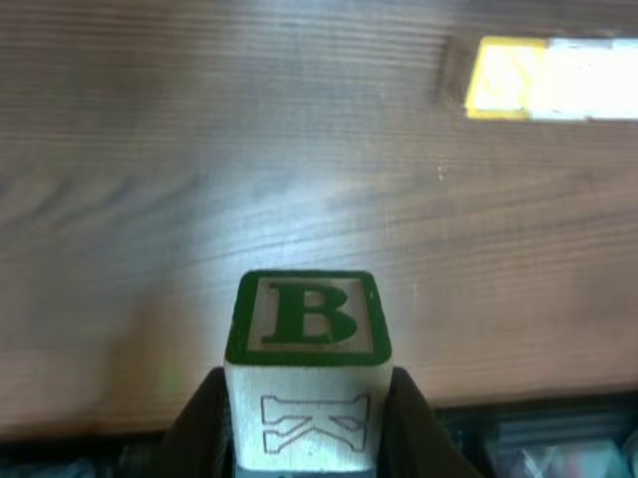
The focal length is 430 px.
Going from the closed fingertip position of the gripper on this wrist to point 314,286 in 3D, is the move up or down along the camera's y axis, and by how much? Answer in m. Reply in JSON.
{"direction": "up", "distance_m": 0.023}

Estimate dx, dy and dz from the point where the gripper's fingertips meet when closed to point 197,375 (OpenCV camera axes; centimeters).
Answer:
(-7.9, 6.0, 19.8)

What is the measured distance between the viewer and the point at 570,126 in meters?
0.237

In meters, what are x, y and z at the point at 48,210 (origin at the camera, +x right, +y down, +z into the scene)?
(-0.137, -0.014, 0.211)

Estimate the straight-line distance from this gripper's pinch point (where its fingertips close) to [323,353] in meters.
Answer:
0.020

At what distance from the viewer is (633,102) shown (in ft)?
0.656

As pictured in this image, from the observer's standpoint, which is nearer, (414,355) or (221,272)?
(221,272)

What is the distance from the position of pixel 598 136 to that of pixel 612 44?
68 millimetres

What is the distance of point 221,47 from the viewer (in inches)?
7.29

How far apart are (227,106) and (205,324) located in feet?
0.454

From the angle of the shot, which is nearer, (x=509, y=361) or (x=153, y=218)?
(x=153, y=218)

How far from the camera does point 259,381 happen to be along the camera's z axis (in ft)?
0.257

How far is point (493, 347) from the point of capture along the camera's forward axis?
32.9 cm

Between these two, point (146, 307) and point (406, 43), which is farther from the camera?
point (146, 307)

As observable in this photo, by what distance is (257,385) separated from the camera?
0.258 ft

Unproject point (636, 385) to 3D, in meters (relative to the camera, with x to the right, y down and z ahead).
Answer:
(0.281, 0.130, 0.391)

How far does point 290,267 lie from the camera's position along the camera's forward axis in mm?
256

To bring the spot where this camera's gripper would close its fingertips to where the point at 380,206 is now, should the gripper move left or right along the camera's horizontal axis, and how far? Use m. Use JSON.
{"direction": "right", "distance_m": 0.039}

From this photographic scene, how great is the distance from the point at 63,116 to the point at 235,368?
169 millimetres

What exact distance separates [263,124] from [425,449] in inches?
6.80

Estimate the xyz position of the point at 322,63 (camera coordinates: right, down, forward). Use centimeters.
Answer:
(0.1, -8.0, 19.6)

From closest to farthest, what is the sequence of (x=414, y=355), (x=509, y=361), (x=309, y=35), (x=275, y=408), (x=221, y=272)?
(x=275, y=408)
(x=309, y=35)
(x=221, y=272)
(x=414, y=355)
(x=509, y=361)

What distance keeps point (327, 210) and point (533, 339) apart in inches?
8.03

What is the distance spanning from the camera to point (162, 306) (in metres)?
0.256

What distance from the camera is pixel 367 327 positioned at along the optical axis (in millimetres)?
88

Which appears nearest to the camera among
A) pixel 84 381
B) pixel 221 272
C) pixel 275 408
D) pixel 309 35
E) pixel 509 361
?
pixel 275 408

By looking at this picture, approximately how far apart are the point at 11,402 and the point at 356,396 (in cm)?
30.2
